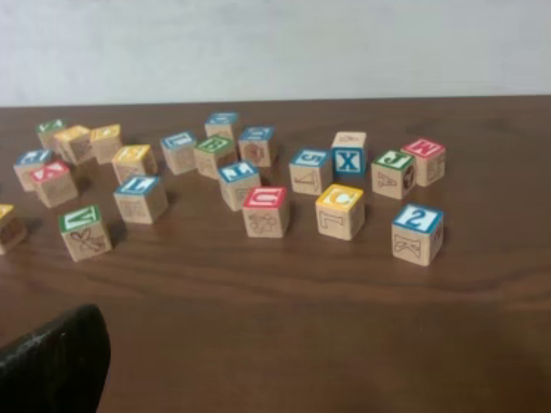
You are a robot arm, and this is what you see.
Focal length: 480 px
How far to the left or right of where the gripper is pointing is the green block seen at (83, 217) in cm? Round it.
Should be 21 cm left.
what's the side-to-side gap from the fingers to the red-lettered cube seen at (266, 210)
(Unit: cm) Round it.
From here, 6 cm left.
what's the forward distance to the green block seen at (83, 217) from the fingertips along the approach axis
(Unit: cm) Round it.
Close to 25 cm.
